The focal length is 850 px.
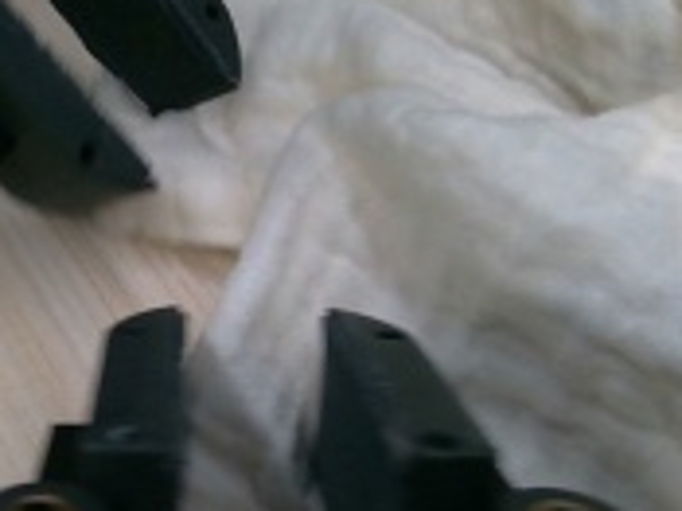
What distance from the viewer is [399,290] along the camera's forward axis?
0.10 meters

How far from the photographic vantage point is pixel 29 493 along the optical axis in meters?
0.06

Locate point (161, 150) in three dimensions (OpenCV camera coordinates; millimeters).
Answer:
(-30, -18, 140)

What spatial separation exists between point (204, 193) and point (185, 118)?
2.1 cm

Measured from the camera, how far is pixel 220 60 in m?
0.14

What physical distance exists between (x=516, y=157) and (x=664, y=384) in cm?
2.6

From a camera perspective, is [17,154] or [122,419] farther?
[17,154]

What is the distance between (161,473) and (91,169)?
0.206 feet

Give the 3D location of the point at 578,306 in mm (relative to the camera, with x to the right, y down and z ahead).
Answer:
(22, 5, 87)

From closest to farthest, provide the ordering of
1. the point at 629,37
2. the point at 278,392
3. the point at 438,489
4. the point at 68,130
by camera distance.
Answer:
the point at 438,489 → the point at 278,392 → the point at 68,130 → the point at 629,37

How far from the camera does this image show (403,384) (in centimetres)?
7.9

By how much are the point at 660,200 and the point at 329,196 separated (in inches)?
1.32

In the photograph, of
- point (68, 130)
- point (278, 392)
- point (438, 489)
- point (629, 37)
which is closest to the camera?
point (438, 489)

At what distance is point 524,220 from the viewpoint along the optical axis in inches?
3.54

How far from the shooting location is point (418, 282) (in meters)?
0.10

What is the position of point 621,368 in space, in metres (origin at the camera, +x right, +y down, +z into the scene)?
(0.026, 0.011, 0.087)

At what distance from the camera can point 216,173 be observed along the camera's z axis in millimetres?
132

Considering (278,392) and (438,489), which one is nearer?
(438,489)

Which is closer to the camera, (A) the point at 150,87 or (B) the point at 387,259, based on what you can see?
(B) the point at 387,259

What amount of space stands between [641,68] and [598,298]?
5.8 centimetres

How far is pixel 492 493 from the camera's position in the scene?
0.07m

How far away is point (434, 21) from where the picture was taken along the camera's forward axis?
0.507 ft
